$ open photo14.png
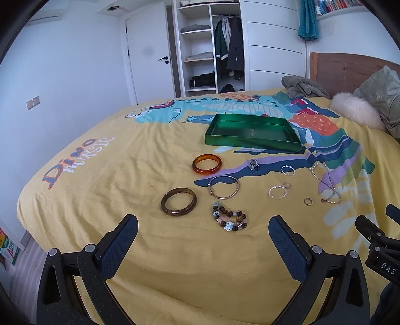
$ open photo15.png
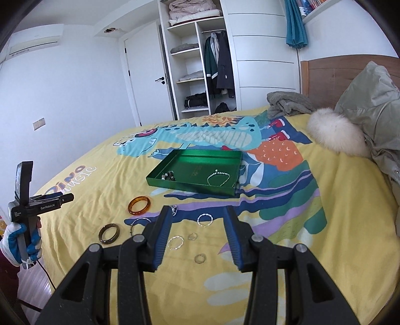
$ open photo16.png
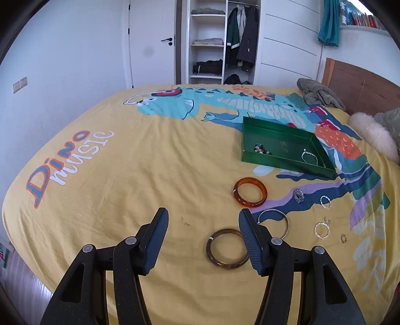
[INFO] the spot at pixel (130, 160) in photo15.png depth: 71.3 cm.
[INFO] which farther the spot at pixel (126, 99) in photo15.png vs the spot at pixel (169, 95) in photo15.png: The spot at pixel (126, 99) in photo15.png.
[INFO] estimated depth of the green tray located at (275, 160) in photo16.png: 35.9 cm.
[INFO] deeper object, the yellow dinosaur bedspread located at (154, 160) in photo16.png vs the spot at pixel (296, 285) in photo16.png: The yellow dinosaur bedspread located at (154, 160) in photo16.png.
